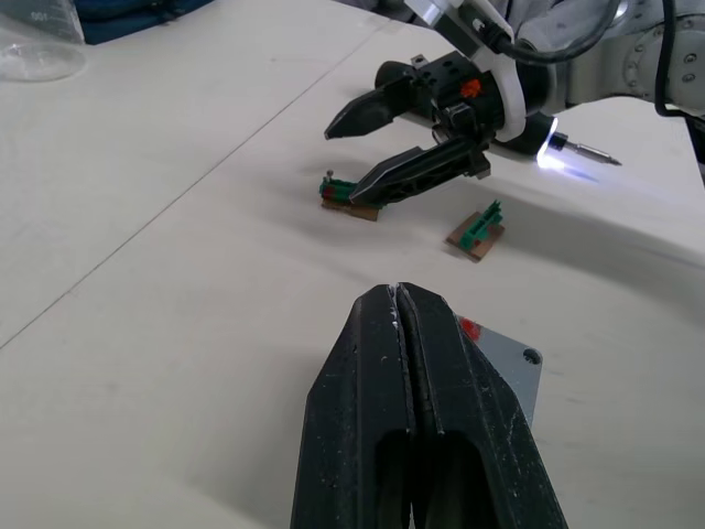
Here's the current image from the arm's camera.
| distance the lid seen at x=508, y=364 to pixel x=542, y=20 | 21.0 cm |
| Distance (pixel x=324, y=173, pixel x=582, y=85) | 17.7 cm |
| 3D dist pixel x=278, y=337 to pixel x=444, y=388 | 16.4 cm |
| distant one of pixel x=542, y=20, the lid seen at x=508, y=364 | Pixel x=542, y=20 |
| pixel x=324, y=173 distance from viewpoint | 31.5 cm |
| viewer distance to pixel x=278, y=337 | 21.6 cm |
